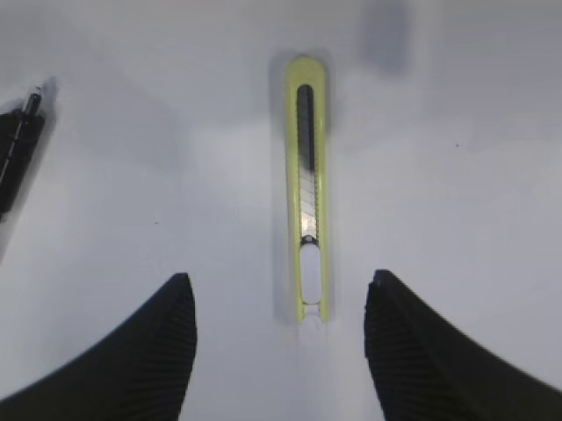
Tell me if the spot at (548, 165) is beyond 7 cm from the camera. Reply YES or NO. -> YES
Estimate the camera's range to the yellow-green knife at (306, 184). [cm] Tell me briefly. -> Its depth is about 17.5 cm.
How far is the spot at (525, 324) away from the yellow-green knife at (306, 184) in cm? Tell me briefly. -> Estimated: 13.4 cm.
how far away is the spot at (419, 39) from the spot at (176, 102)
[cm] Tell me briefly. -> Somewhere around 9.6 cm.
